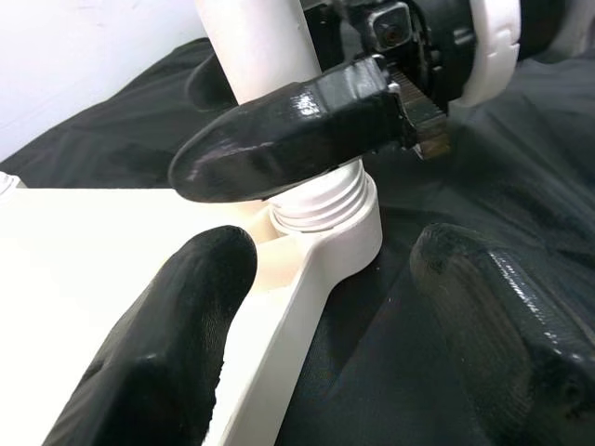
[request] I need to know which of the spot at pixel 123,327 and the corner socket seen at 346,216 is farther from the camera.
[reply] the corner socket seen at 346,216
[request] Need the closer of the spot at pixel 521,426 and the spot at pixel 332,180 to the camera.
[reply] the spot at pixel 521,426
